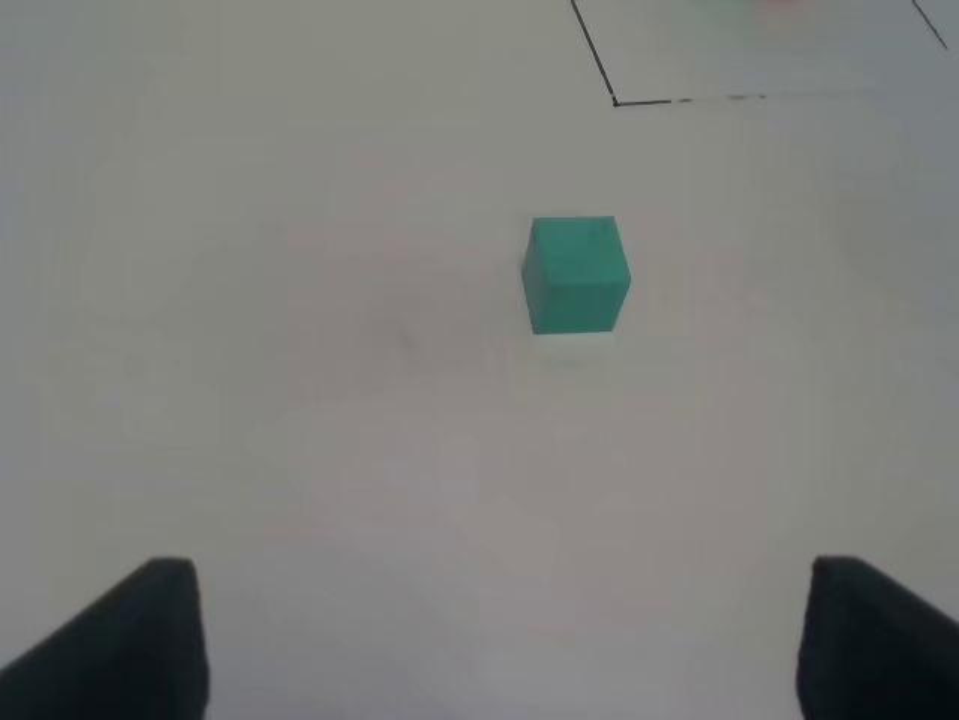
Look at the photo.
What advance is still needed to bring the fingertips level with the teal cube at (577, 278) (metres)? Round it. ~0.28m
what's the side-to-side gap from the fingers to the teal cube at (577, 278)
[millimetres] 38mm right
